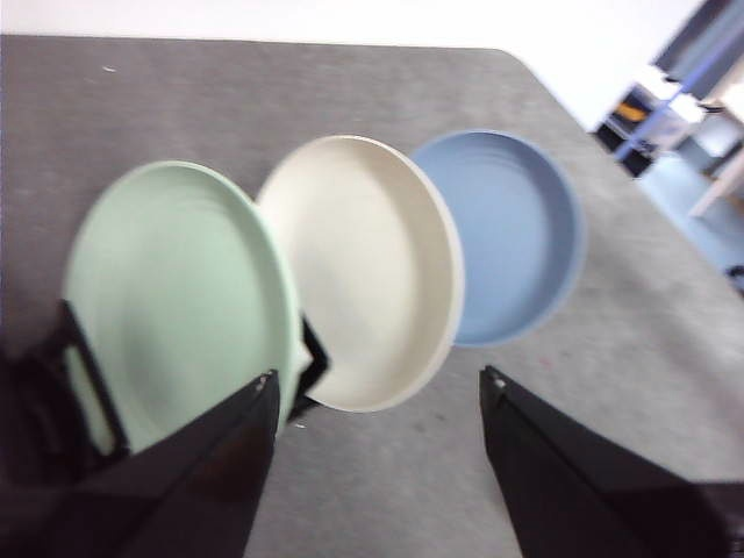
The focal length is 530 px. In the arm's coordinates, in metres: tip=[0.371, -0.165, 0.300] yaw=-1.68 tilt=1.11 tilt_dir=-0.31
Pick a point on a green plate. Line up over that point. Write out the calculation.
Green plate: pixel (174, 290)
Spot straight below the gripper: below the image
Offset right in the image ~ -0.073 m
Offset up in the image ~ 0.158 m
Image right, in the arm's axes = (cos(yaw), sin(yaw)) = (cos(-1.68), sin(-1.68)) = (-0.109, -0.994)
Image up, in the arm's axes = (-sin(yaw), cos(yaw)) = (0.994, -0.109)
Move = offset right * image right + offset up * image up = -0.073 * (-0.109, -0.994) + 0.158 * (0.994, -0.109) = (0.165, 0.055) m
Goal = tip + move = (0.371, -0.165) + (0.165, 0.055) = (0.536, -0.110) m
Distance to move = sqrt(0.165**2 + 0.055**2) = 0.174 m
Already lined up (within 0.02 m)? 0.174 >= 0.02, so no
